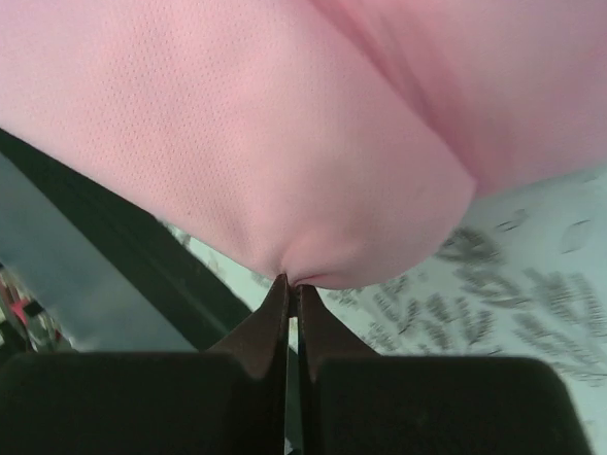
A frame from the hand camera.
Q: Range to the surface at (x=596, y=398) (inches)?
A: Approx. 6.0 inches.
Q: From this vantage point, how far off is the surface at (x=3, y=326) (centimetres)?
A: Approx. 89.7 centimetres.
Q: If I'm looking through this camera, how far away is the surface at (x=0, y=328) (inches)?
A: Approx. 35.2 inches.
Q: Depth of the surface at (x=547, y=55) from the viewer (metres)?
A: Approx. 0.107 metres.
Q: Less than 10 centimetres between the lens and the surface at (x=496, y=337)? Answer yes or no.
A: No.
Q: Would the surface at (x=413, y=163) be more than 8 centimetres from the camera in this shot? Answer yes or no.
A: Yes.
